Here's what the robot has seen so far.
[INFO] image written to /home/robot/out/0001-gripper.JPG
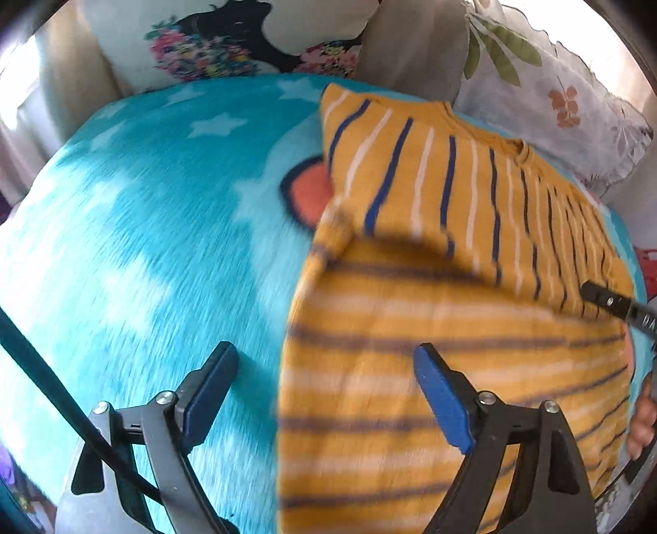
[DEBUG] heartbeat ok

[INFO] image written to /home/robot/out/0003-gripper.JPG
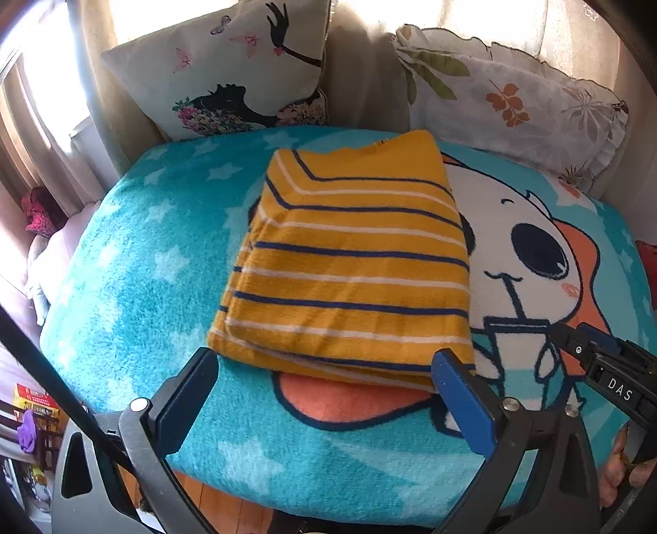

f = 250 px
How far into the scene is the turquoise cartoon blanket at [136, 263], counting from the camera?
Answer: 26.9 cm.
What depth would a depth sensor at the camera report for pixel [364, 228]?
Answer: 20.1 cm.
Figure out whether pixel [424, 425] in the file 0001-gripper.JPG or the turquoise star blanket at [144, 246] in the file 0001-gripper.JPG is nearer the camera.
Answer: Pixel [424, 425] in the file 0001-gripper.JPG.
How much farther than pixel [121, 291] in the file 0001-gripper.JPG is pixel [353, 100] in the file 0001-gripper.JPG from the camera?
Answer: 6.9 cm.
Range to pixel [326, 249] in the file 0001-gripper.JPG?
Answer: 13.4 cm.
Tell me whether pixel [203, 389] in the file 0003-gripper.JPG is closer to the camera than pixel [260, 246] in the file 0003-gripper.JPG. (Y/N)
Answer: Y.
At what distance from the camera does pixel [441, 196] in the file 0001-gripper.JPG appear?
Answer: 14.2 cm.
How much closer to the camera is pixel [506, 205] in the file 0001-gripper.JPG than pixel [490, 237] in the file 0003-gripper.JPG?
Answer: 10.0 cm.
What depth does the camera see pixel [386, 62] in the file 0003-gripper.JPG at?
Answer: 28.9 cm.
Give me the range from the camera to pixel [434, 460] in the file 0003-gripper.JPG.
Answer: 14.9 cm.
